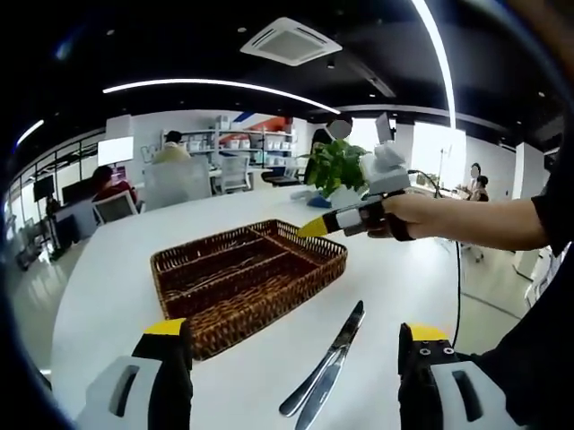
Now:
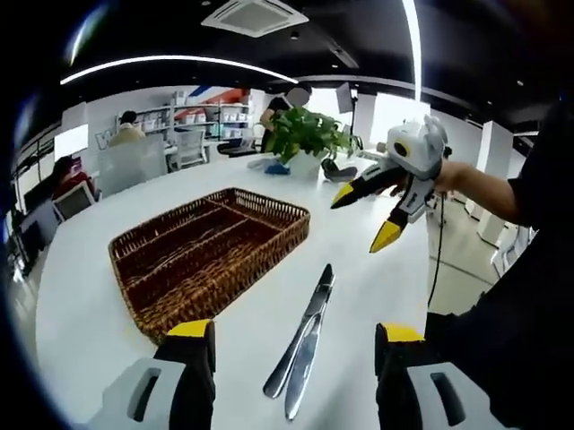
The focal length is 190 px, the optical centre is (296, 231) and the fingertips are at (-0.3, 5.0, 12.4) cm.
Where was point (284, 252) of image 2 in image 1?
[320, 286]
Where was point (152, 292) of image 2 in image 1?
[190, 308]
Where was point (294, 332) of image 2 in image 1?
[318, 362]
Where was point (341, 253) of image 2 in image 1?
[374, 291]
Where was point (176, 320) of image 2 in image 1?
[210, 336]
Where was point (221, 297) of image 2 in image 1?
[256, 322]
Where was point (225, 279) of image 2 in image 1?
[261, 306]
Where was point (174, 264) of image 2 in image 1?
[214, 286]
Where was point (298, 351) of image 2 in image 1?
[319, 378]
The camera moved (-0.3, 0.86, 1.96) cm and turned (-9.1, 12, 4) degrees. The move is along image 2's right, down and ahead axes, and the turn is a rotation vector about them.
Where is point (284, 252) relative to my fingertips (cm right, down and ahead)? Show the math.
In image 1: (320, 286)
Lens distortion: small
Without the rotation = (320, 286) rotated by (9.1, -12, -4) degrees = (282, 254)
Disparity in x = 282 - 284 = -2 px, too small to triangulate
Depth ≈ 31.9 cm
Right of the camera ≈ -2.1 cm
Down from the camera ≈ 3.4 cm
From the fingertips = (right, down, depth) - fingertips = (-2.1, 3.4, 31.9) - (-0.3, 5.0, 12.4) = (-1.8, -1.6, 19.5) cm
Between the fingers? no
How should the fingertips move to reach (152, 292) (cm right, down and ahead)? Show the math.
In image 1: (190, 308)
Lens distortion: too large to triangulate
Depth ≈ 20.0 cm
Right of the camera ≈ -20.3 cm
Down from the camera ≈ 8.5 cm
From the fingertips = (right, down, depth) - fingertips = (-20.3, 8.5, 20.0) - (-0.3, 5.0, 12.4) = (-20.0, 3.5, 7.6) cm
Between the fingers? no
